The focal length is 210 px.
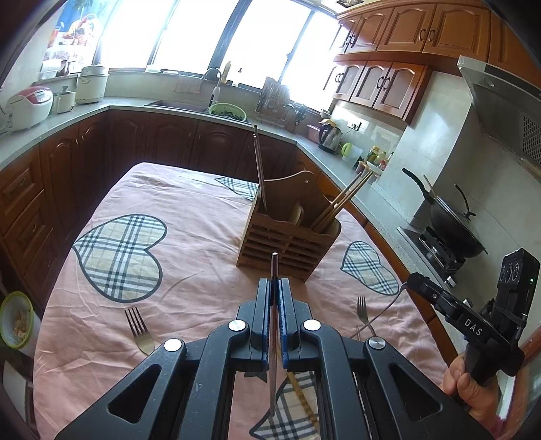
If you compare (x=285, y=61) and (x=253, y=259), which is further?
(x=285, y=61)

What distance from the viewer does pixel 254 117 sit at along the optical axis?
6.077ft

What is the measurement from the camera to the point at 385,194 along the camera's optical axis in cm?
108.7

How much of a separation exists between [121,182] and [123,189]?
42 millimetres

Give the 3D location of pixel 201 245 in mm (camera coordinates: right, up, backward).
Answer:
(-136, -30, -385)

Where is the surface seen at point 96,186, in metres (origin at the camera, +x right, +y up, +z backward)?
(-1.334, 0.332, -1.151)

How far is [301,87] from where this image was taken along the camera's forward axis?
2037 millimetres

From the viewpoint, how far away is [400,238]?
67.4 centimetres

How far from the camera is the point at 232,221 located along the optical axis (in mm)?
484

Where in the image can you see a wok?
(453, 226)

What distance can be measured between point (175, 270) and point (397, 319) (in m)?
0.487

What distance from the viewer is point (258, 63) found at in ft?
5.789

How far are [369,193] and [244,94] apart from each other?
1600 millimetres

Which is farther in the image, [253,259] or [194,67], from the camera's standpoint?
[194,67]

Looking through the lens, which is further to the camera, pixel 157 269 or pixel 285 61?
pixel 285 61

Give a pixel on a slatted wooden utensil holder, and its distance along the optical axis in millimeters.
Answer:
(287,242), 356 millimeters

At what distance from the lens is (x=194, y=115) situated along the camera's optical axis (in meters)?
1.214

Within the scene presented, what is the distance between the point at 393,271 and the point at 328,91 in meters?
2.207

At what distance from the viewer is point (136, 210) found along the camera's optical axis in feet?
1.277

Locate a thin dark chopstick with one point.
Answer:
(273, 325)
